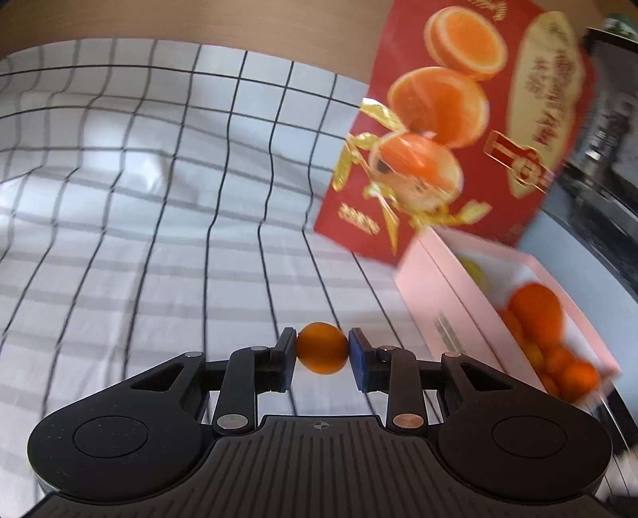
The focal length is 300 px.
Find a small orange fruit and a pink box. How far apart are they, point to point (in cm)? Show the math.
Small orange fruit: at (322, 348), depth ≈ 13.1 cm
Pink box: at (438, 303), depth ≈ 22.1 cm
Difference in the image plane ≈ 9.2 cm
Depth difference = 22.1 − 13.1 = 9.0 cm
Total distance = √(difference in the image plane² + depth difference²) = √(9.2² + 9.0²) = 12.9 cm
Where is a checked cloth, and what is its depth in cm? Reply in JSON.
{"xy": [159, 207], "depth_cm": 21.5}
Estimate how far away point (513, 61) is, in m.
0.18
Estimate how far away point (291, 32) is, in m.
0.23
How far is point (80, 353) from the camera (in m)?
0.12
